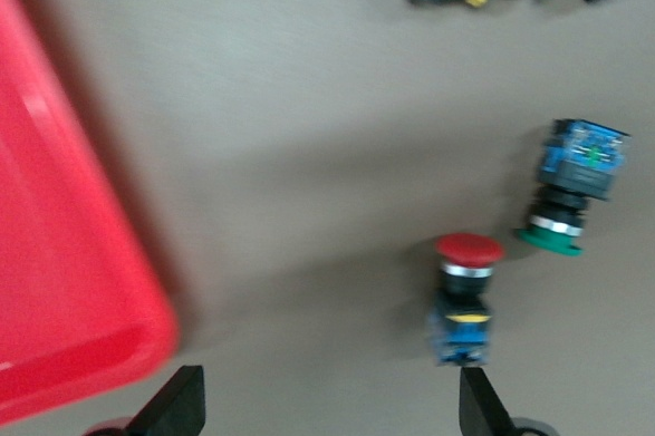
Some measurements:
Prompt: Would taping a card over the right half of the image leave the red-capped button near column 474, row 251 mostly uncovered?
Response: no

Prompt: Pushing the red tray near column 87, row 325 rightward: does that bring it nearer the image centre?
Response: yes

